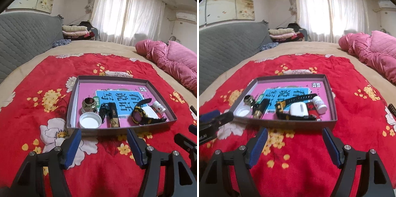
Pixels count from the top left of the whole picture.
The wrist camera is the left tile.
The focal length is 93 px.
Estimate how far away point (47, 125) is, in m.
0.184
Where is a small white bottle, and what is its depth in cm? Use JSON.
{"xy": [159, 106], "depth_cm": 25.8}
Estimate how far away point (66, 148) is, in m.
0.077
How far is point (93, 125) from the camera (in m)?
0.208
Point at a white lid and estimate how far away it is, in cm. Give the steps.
Location: (90, 121)
Edge pixels: (79, 120), (101, 120)
Span in the image = 101 - 79 = 22 px
Actual span ≈ 5.2 cm
Depth = focal length · actual span / span in the image = 93 · 5.2 / 22 = 22.0 cm
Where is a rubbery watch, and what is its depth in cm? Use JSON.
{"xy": [140, 116], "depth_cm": 21.0}
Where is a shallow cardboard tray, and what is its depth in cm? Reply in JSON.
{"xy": [72, 106], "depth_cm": 23.3}
